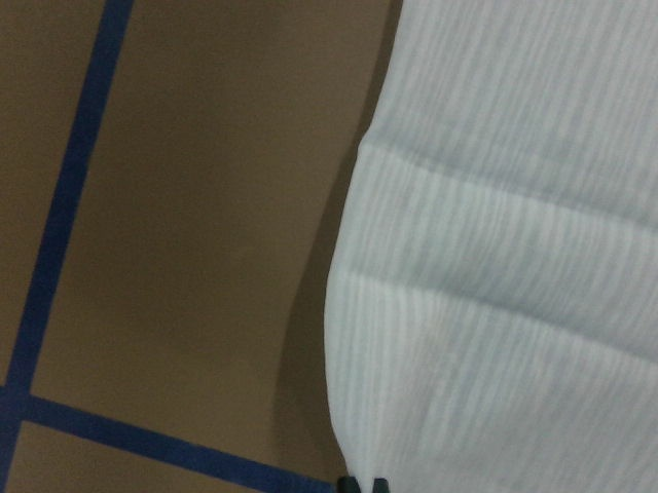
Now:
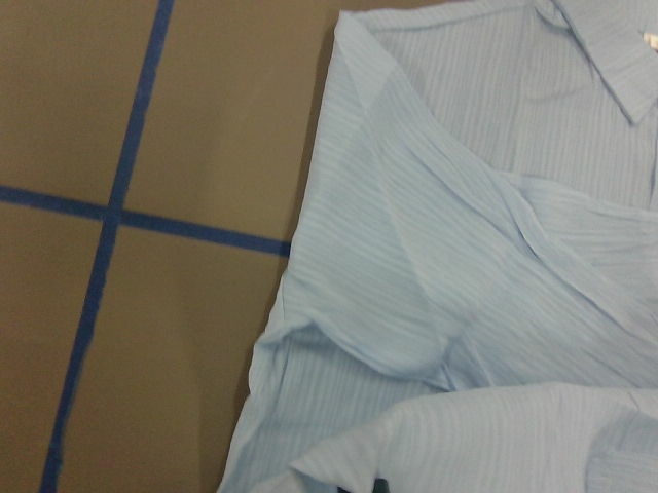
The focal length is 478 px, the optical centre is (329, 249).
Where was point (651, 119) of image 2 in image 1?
out of view
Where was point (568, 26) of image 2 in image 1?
out of view
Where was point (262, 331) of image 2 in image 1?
out of view
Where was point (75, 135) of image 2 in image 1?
out of view
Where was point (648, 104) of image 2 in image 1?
out of view
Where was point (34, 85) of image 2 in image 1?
out of view
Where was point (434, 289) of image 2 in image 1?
out of view
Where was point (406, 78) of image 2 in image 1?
out of view
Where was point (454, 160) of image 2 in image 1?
out of view
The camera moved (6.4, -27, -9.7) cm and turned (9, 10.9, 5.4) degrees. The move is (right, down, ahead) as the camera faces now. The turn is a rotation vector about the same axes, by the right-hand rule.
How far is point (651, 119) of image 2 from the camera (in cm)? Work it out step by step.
Same point in image 1: out of view, so can't triangulate
Depth by eye ≈ 37.2 cm
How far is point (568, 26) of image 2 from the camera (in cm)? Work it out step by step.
Same point in image 1: out of view, so can't triangulate
Depth by eye ≈ 37.1 cm
